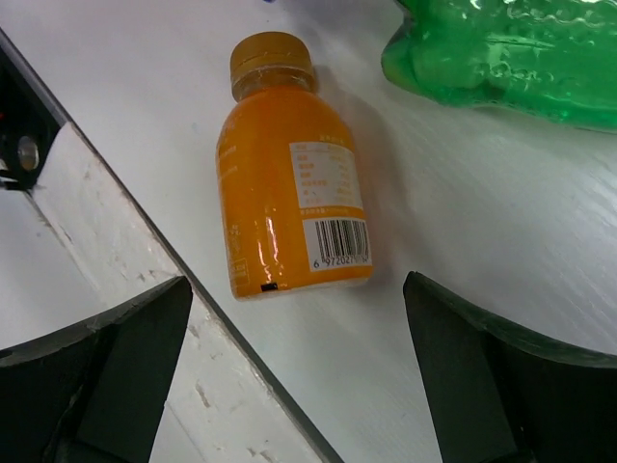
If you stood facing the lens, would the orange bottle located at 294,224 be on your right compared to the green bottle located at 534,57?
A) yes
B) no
A)
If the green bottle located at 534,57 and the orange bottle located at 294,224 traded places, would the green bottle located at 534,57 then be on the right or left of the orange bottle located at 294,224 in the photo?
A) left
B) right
A)
